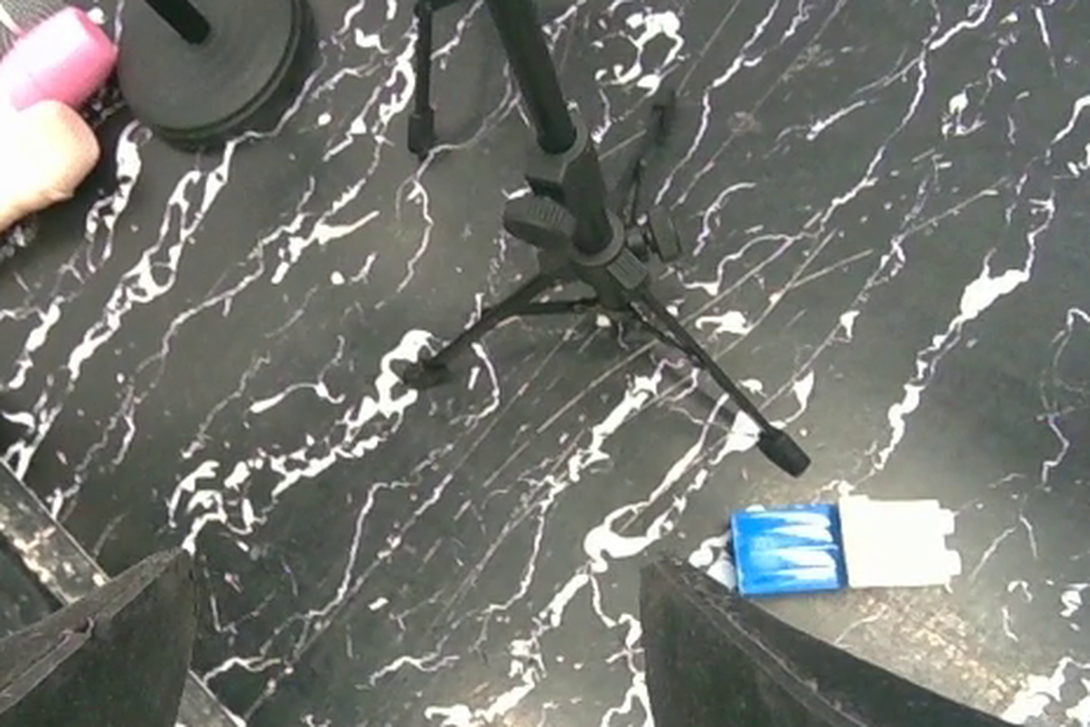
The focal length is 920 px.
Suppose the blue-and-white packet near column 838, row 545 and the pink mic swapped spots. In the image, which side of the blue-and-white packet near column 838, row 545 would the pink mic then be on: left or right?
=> right
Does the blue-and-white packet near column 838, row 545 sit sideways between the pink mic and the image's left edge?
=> no
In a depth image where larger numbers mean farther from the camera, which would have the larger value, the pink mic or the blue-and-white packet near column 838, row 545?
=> the pink mic
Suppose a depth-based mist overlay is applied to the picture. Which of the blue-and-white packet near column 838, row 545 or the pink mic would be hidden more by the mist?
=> the pink mic
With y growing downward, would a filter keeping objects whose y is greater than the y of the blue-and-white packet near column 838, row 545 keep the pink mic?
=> no
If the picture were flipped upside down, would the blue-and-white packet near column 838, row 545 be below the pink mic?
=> no
